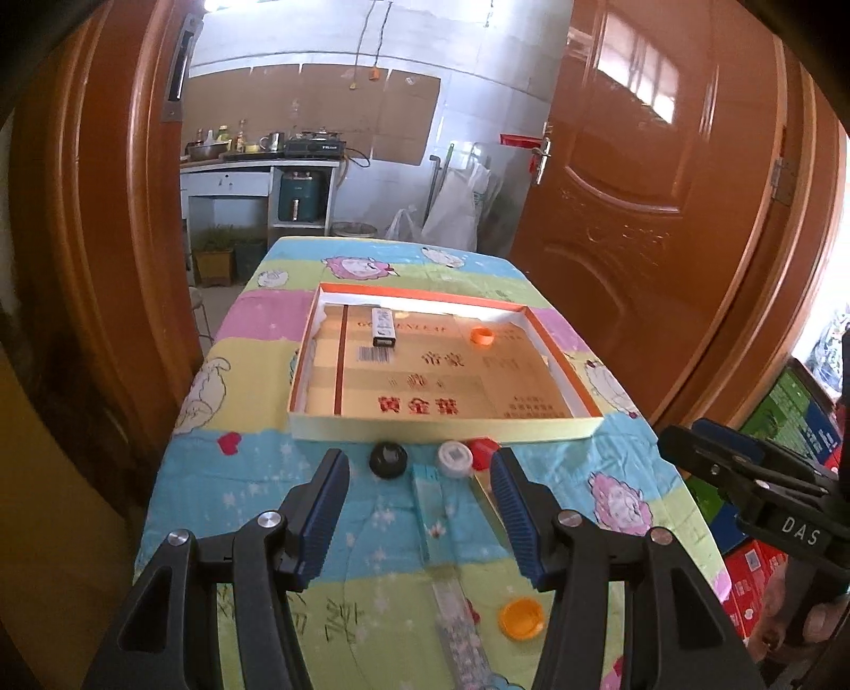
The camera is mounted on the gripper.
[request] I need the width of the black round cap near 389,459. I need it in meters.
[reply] Somewhere near 0.030 m.
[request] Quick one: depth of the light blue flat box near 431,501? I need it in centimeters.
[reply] Roughly 22.5 cm from the viewpoint.
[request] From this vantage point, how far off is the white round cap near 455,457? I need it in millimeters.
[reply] Around 257 mm.
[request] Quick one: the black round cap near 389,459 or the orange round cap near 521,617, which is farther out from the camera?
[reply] Farther: the black round cap
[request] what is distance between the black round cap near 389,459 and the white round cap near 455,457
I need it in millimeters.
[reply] ~54 mm
